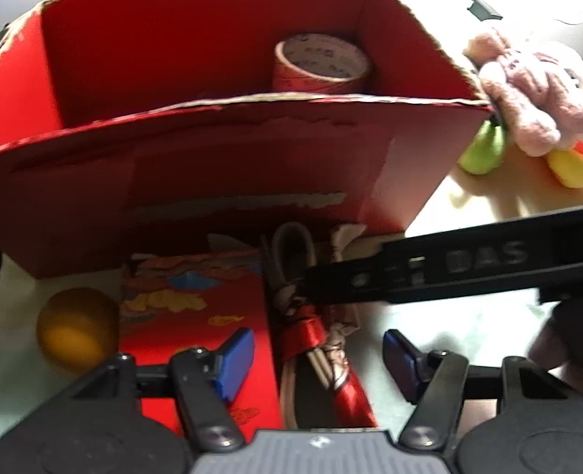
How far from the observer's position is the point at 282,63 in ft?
0.81

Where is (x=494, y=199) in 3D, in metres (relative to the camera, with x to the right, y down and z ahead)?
(0.189, -0.037, 0.282)

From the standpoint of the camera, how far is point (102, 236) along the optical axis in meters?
0.18

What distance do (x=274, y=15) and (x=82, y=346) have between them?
0.28 metres

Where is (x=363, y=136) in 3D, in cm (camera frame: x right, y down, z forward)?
(3.2, -4.6, 15.0)

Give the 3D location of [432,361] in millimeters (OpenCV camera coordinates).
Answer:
(44, 39, 97)

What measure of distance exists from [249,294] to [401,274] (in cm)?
8.2

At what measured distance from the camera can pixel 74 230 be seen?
0.17 metres

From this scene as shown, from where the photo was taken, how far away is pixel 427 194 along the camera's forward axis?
0.679ft

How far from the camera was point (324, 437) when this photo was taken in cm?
5.9

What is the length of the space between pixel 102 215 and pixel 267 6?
0.22m

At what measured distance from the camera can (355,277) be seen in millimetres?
143

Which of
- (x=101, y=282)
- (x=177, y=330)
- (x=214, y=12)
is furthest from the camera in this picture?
(x=214, y=12)

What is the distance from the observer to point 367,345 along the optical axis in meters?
0.20

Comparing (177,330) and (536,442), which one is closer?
(536,442)

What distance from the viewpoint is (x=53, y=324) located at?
14.4cm

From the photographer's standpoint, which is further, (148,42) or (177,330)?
(148,42)

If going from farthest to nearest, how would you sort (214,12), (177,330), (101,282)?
(214,12) > (101,282) > (177,330)

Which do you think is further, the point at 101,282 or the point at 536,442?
the point at 101,282

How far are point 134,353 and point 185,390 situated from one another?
9.6 centimetres

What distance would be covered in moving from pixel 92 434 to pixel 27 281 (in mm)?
226

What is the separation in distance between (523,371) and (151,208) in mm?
173

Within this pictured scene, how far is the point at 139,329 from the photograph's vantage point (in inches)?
6.30
